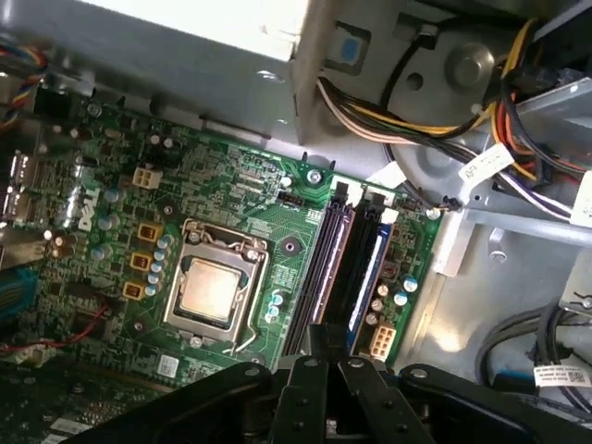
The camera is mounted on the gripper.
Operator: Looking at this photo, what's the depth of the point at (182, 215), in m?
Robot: 0.215 m.
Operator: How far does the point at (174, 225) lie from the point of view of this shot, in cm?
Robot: 21.6 cm.
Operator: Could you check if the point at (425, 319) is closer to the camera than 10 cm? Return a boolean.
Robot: False
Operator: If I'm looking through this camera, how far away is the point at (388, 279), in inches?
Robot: 8.3 in.
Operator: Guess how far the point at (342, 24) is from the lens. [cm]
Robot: 20.9 cm.
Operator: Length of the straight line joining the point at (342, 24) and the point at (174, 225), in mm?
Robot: 152 mm.
